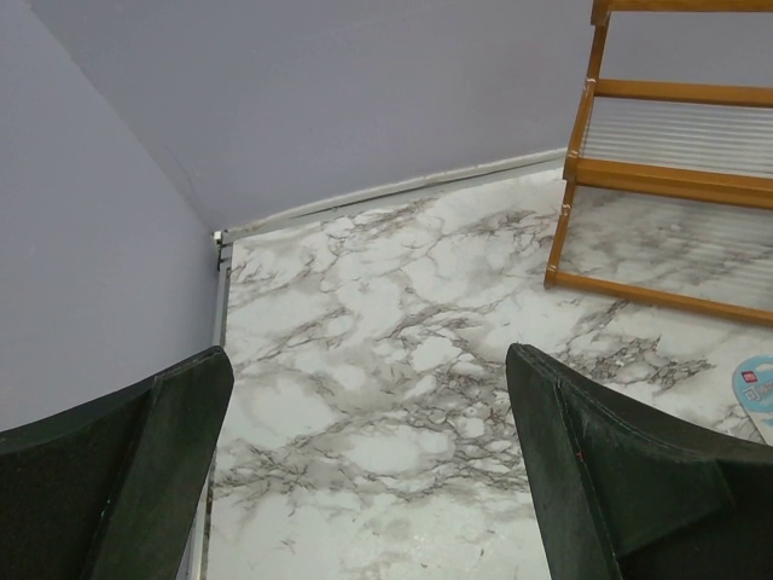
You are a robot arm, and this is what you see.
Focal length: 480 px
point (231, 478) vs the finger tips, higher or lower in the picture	Lower.
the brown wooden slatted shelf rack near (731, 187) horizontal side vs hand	Right.
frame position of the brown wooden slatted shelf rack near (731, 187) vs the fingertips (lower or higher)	Higher.
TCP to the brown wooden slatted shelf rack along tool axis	25.4 centimeters.
